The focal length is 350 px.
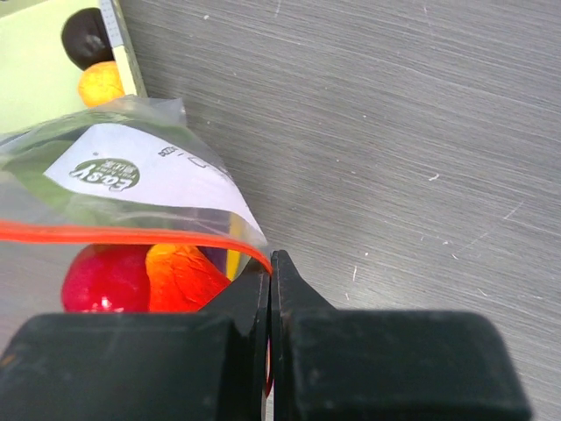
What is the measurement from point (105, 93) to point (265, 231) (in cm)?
21.6

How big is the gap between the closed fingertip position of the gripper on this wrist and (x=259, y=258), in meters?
0.02

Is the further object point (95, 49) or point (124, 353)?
point (95, 49)

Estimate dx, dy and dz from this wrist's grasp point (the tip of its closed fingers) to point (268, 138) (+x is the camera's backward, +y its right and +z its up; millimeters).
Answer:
(-239, -6, 104)

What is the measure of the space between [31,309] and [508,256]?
54.3 cm

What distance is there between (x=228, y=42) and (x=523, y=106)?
0.34 m

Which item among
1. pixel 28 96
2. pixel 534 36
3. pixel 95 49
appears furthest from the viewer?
pixel 28 96

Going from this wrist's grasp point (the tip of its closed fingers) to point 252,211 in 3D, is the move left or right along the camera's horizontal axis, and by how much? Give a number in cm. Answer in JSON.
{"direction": "left", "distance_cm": 2.3}

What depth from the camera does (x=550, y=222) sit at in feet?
1.21

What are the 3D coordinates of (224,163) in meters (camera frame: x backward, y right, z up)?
(-0.390, -0.058, 0.058)

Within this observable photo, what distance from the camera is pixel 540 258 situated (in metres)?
0.37

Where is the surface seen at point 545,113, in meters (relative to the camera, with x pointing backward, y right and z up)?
(-0.373, 0.296, 0.111)

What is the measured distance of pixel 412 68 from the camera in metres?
0.38

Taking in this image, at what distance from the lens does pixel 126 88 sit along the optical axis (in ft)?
1.03

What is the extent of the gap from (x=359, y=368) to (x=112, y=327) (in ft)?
0.08

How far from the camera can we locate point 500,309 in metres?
0.37

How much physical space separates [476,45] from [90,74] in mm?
414

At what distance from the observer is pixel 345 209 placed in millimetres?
382

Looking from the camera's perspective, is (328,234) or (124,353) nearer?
(124,353)

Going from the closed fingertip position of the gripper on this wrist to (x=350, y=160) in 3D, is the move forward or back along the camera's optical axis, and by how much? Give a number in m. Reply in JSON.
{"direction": "forward", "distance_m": 0.234}

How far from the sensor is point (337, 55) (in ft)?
1.27

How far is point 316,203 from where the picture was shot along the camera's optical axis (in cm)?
38.3

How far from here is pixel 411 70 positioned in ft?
1.25

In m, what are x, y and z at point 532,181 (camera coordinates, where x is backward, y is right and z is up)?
(-0.372, 0.280, 0.036)

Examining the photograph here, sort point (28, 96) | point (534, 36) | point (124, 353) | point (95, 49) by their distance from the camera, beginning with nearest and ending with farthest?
point (124, 353)
point (95, 49)
point (534, 36)
point (28, 96)

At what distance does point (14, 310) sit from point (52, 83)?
268 mm

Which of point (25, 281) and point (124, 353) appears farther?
point (25, 281)
